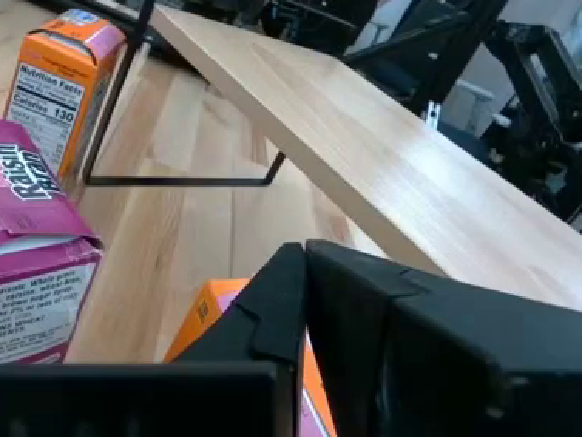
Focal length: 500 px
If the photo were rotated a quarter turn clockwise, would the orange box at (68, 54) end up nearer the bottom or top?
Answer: top
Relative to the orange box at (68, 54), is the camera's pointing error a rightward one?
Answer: yes
